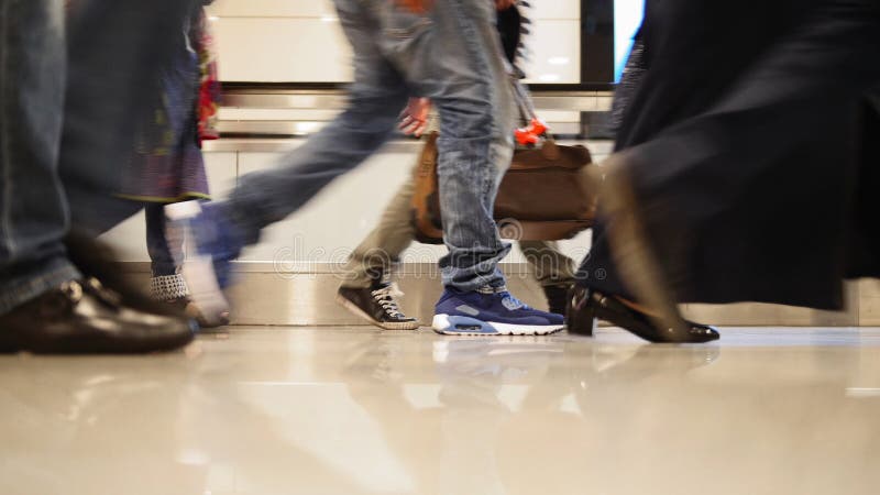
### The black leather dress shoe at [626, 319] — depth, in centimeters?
213.7 cm

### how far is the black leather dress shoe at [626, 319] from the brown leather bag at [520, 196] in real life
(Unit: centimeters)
70.9 cm

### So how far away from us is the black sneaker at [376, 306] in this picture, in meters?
2.747 m

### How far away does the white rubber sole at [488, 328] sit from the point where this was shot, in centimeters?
250.2 cm

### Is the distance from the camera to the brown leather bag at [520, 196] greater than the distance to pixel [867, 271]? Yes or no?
Yes

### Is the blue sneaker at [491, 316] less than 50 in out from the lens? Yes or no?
No

